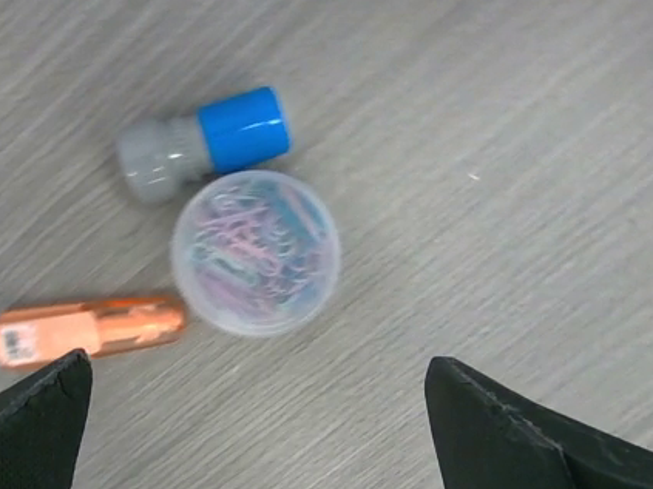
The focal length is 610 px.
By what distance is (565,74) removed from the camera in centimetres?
26.2

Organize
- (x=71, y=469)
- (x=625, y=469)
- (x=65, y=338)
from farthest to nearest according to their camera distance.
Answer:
(x=65, y=338) > (x=71, y=469) > (x=625, y=469)

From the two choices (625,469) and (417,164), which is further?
(417,164)

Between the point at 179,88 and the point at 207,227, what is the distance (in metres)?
0.07

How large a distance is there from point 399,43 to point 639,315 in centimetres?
15.8

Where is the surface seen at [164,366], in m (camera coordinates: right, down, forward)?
(-0.074, 0.056, 0.268)

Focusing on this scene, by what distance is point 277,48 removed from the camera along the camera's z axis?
10.05 inches

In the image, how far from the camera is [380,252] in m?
0.27

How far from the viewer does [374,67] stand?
25.8 cm

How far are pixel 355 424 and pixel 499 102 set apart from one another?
0.504 feet

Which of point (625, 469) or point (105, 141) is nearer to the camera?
point (625, 469)

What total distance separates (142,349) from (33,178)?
0.09 metres

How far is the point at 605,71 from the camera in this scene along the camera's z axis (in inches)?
10.35

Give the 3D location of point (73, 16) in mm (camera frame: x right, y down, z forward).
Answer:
(-105, -95, 250)

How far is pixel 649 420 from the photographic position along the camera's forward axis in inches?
11.09

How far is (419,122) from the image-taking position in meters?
0.26

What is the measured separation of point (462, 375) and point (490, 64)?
172mm

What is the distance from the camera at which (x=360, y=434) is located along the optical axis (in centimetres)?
27.6

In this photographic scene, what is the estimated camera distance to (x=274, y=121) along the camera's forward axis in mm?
235

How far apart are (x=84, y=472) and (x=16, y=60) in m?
0.19

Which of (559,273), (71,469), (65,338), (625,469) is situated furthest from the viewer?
(559,273)

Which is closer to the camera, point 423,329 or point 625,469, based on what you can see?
point 625,469

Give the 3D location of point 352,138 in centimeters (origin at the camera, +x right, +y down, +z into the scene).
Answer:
(1.1, -4.4, 26.1)
